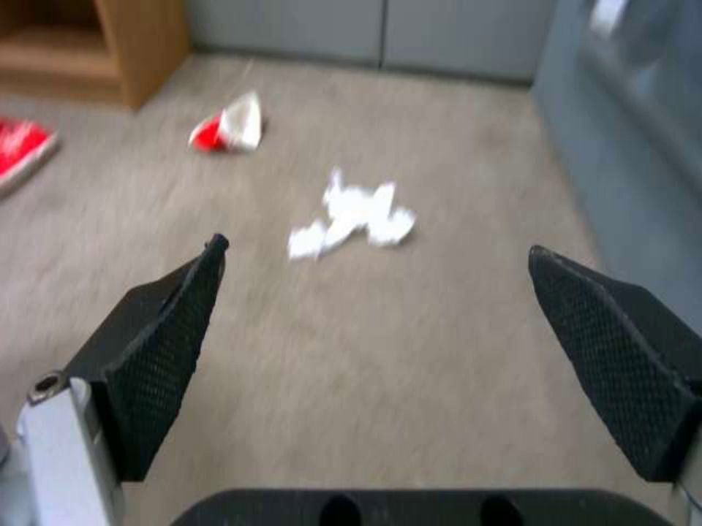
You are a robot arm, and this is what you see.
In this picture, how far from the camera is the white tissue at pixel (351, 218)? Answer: Looks like 0.588 m.
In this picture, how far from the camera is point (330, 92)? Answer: Looks like 0.919 m.
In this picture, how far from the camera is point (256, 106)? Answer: Looks like 0.769 m.
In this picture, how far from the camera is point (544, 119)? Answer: Looks like 0.842 m.
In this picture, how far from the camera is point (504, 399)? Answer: Looks like 0.418 m.
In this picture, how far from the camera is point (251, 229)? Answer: Looks like 0.592 m.
